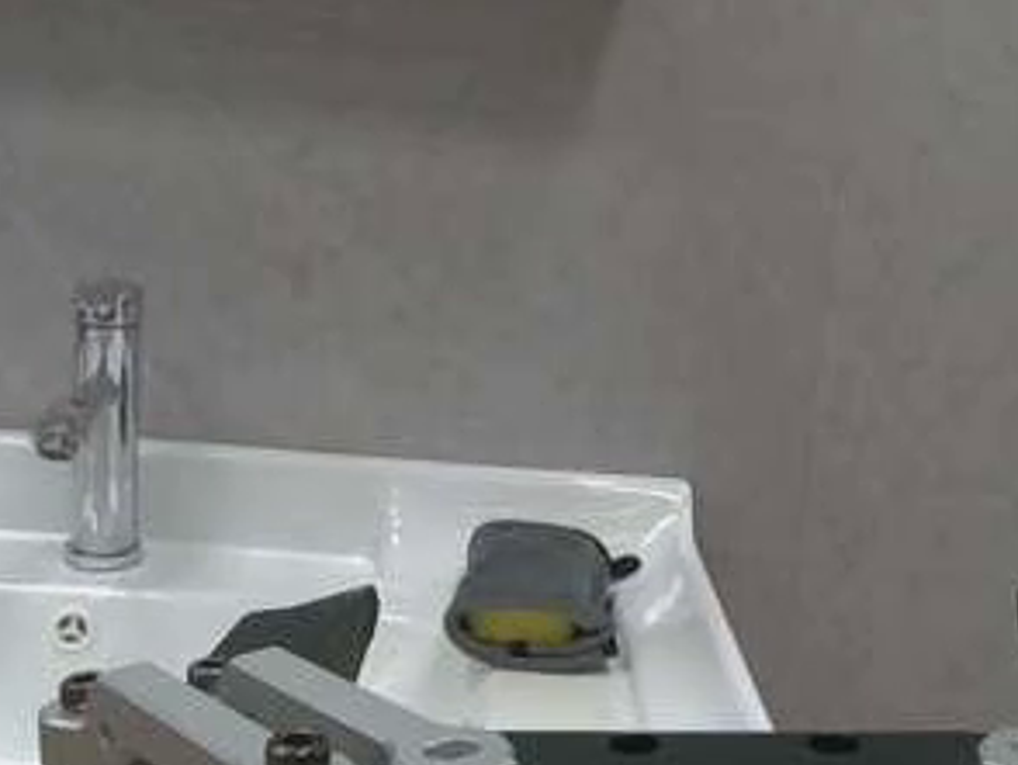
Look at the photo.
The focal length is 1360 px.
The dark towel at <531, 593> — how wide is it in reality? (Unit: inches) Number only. 3.9
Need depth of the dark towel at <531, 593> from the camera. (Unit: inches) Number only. 32.0
